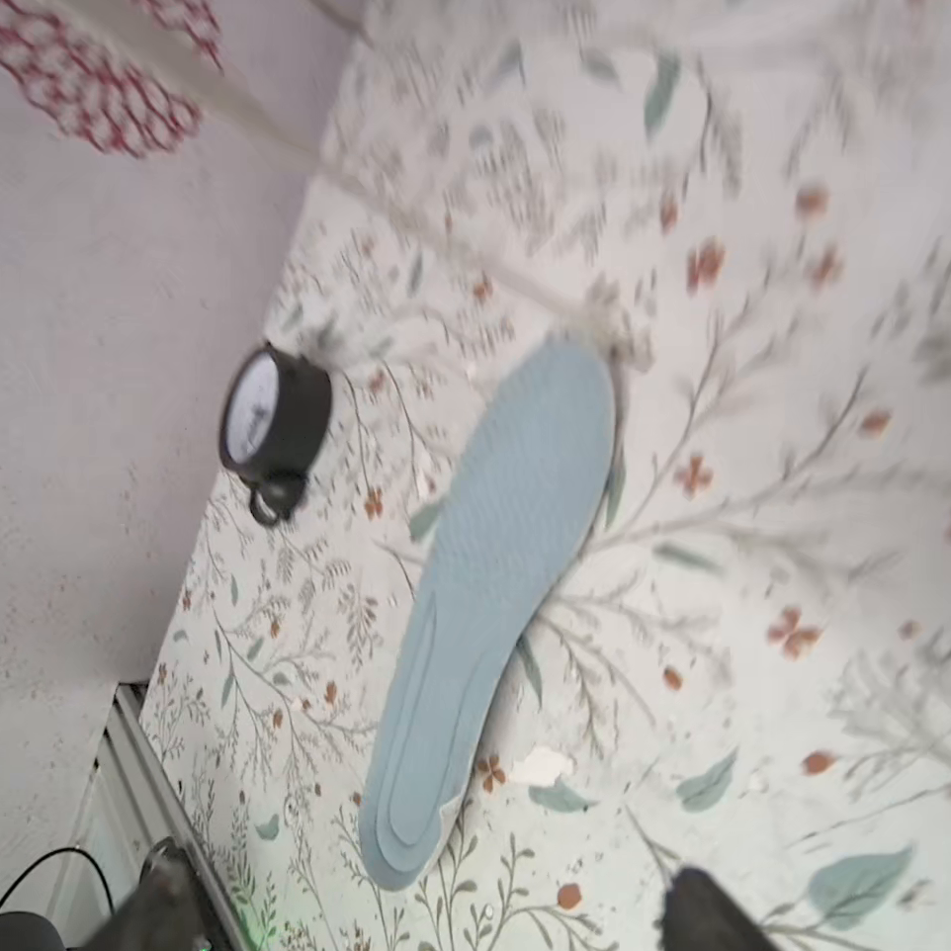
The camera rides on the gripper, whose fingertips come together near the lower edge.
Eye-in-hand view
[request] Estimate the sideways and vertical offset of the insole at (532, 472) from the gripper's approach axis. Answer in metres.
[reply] Right 0.043 m, down 0.021 m
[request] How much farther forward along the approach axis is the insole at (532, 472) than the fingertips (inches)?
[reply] About 8.3 in
